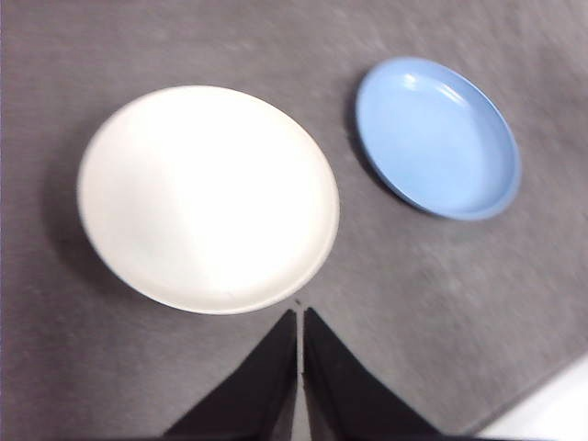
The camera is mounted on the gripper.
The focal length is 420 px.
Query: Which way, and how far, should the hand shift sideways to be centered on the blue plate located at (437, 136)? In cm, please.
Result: right 15.5 centimeters
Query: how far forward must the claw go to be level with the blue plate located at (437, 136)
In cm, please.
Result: approx. 37.5 centimeters
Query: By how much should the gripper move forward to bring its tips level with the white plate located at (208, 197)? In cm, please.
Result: approx. 23.5 centimeters
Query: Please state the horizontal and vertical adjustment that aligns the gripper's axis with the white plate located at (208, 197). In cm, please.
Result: left 8.0 centimeters, down 3.5 centimeters
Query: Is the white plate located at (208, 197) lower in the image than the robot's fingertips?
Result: no
